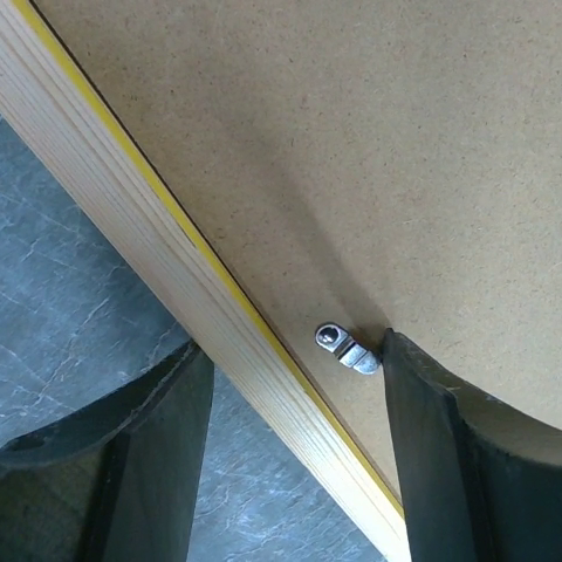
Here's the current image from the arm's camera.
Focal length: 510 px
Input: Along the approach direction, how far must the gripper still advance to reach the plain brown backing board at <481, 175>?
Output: 2.5 cm forward.
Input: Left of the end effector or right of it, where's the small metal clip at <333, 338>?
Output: Right for the small metal clip at <333, 338>.
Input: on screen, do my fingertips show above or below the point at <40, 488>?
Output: The fingertips appear above the point at <40, 488> in the photo.
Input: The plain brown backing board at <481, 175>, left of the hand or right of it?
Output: That's right.
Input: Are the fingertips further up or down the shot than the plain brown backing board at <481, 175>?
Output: In the shot, the fingertips appear further down.
